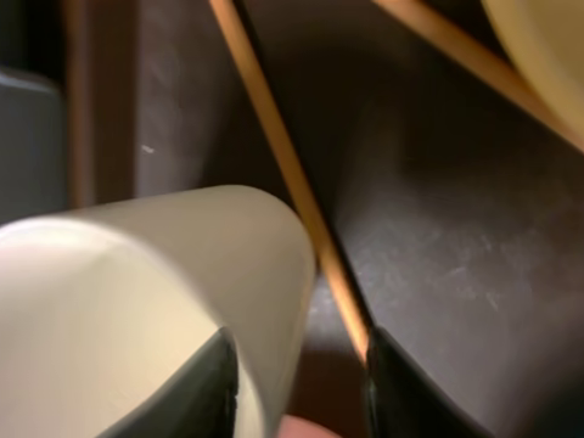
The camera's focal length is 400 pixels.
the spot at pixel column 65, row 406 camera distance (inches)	3.9
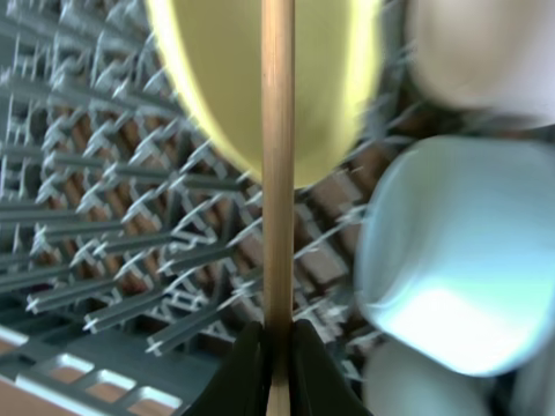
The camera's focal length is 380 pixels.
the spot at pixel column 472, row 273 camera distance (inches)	5.6
